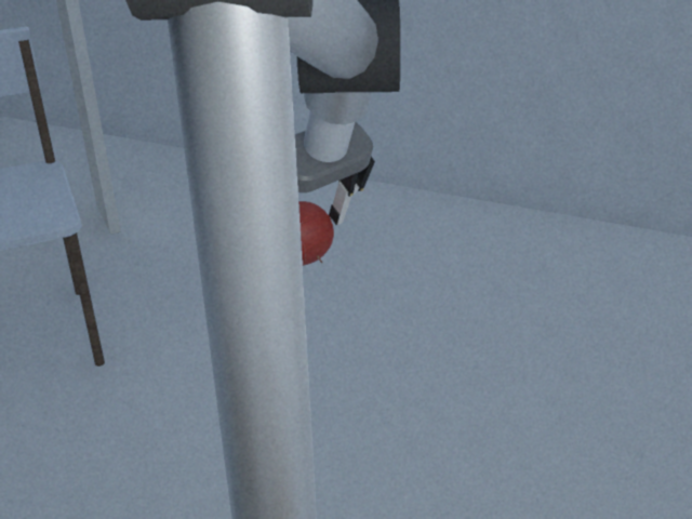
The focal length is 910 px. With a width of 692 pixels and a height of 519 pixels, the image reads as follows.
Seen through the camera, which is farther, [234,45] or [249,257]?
[249,257]

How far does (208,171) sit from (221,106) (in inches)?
1.62

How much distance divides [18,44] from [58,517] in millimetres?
1227

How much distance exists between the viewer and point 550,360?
253.2cm

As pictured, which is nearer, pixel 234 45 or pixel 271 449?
pixel 234 45

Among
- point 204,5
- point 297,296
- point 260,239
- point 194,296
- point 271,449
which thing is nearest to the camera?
point 204,5

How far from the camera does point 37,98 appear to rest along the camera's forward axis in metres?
2.499

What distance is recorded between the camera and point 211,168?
50.1 cm

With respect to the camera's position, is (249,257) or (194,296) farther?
(194,296)

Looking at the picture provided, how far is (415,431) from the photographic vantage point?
2308 mm

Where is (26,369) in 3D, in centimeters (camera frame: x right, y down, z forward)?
(-89.7, 30.8, 255.5)

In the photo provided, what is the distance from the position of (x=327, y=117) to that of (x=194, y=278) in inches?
83.64

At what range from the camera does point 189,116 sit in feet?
1.616

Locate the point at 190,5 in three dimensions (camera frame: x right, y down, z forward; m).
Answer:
(-0.077, -0.126, 0.453)

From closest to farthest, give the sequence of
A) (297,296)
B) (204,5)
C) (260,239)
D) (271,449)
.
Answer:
(204,5)
(260,239)
(297,296)
(271,449)

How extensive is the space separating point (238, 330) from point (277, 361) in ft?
0.113

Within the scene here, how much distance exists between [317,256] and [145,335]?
67.62 inches

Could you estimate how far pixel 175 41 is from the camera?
0.475m

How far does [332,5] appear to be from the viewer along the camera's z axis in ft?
1.956

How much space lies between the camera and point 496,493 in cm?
213.0

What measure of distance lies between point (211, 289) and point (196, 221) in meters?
0.044

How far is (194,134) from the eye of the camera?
1.631 ft

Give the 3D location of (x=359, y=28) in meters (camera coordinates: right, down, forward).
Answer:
(0.010, -0.176, 0.695)
